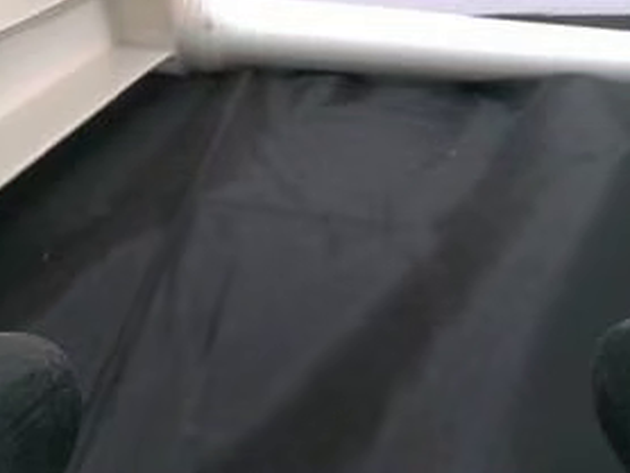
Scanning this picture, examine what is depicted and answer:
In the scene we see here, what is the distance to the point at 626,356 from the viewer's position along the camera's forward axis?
0.098 metres

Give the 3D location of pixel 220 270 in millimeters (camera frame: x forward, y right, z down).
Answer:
(361, -37, 13)

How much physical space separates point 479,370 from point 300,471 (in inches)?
3.19

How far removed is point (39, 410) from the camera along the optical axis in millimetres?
86

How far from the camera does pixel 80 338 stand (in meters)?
0.314

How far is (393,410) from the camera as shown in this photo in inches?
11.56

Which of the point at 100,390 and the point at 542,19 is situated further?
the point at 542,19

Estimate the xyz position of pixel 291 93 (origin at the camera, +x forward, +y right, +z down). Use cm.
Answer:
(55.8, -1.5, -8.6)

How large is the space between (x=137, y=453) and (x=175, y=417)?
0.020 meters

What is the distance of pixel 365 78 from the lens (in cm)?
59.1

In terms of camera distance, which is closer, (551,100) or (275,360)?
(275,360)

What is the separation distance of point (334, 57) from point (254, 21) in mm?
55

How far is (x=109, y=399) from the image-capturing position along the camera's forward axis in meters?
0.287

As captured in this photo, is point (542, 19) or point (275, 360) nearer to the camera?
point (275, 360)

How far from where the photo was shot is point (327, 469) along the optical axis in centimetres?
26.7

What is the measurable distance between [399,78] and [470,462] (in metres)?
0.360

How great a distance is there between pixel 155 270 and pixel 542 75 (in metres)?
0.337

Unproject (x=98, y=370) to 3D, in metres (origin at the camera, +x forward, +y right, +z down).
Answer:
(0.300, -0.072, 0.044)

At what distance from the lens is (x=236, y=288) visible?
1.150ft

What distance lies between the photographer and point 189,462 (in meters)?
0.265

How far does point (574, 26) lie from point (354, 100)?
0.164 meters
